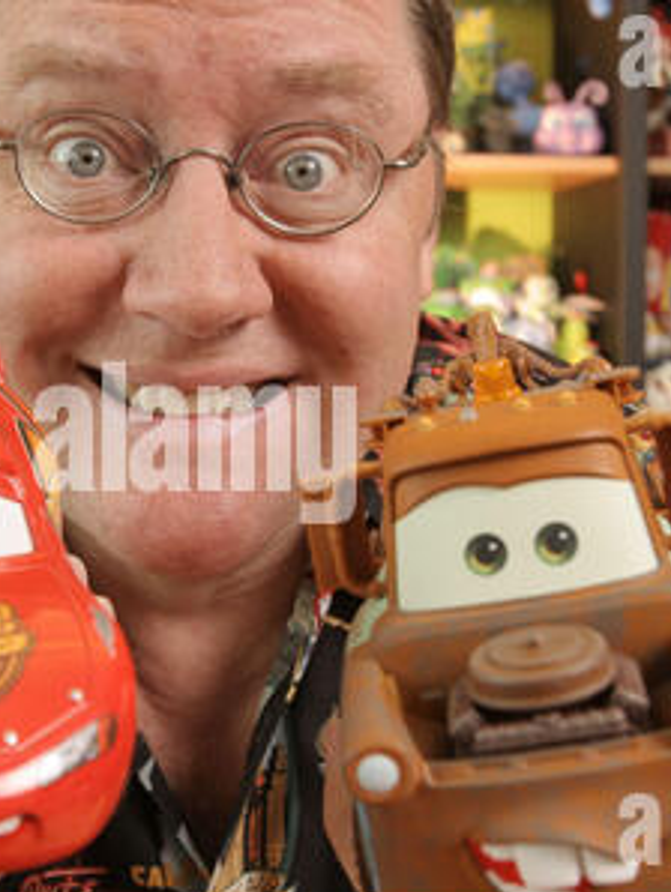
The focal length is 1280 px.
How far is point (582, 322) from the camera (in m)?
2.506
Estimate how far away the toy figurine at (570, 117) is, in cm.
250.0
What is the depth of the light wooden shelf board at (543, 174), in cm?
245.3
